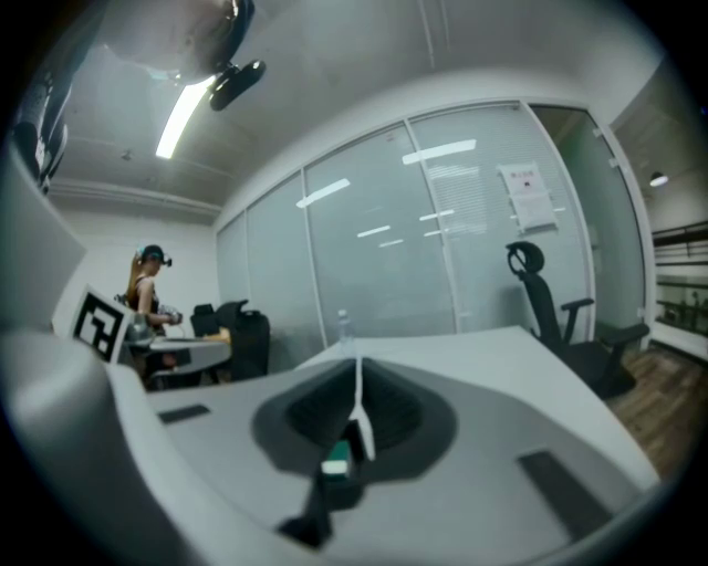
Along the camera's viewing axis, the spot at pixel 215,257 is 2.45 meters out.
From where the picture was taken, the spot at pixel 218,229 is about 2.31 meters away.
Of the spot at pixel 409,254 and the spot at pixel 334,350, the one sitting further away is the spot at pixel 409,254.
Seen from the camera, the spot at pixel 324,211 lies at a depth of 1.39 meters.
